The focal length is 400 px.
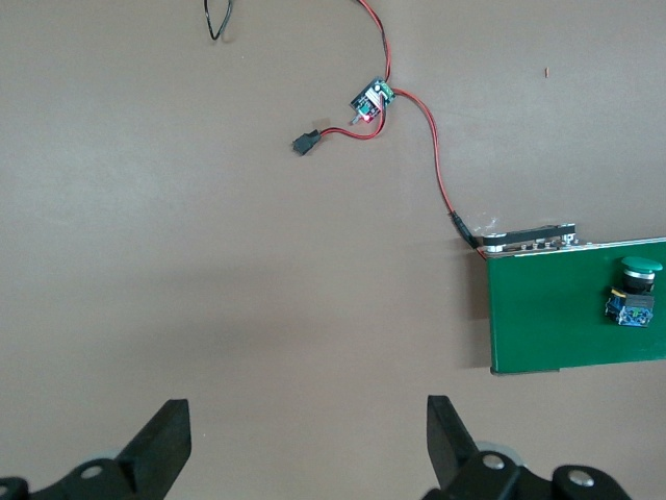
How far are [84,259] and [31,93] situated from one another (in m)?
0.23

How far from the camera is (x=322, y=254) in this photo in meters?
0.56

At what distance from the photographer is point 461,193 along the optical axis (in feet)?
1.78

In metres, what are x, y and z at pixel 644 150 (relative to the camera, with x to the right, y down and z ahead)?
(0.403, -0.136, 0.523)

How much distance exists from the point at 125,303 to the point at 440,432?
57.0 cm

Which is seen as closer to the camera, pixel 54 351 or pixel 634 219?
pixel 634 219

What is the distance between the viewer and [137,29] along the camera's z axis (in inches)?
20.72

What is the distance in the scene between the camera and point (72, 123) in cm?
54.8

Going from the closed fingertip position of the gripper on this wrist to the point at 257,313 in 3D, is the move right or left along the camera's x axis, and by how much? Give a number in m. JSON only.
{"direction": "left", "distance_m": 0.103}

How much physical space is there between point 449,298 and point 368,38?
362 millimetres

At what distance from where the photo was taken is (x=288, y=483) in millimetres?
621

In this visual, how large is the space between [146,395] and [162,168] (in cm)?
34.0

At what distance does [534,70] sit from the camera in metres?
0.51

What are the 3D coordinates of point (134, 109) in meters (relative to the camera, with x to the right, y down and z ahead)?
(-0.273, -0.196, 0.543)

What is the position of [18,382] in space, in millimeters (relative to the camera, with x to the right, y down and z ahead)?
(-487, 196, 612)

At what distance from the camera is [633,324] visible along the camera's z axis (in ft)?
1.57

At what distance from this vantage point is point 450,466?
0.12m

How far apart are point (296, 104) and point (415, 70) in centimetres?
16.2

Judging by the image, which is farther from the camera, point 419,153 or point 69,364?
point 69,364

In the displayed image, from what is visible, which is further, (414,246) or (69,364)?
(69,364)

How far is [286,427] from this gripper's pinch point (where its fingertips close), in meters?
0.49

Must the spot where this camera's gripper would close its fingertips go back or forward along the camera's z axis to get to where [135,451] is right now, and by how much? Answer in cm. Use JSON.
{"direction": "back", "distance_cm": 4.9}

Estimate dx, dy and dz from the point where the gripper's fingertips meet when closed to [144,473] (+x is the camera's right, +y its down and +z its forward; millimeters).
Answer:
(-45, 1, -49)

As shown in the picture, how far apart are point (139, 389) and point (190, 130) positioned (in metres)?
0.39

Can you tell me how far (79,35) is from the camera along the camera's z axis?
530 millimetres
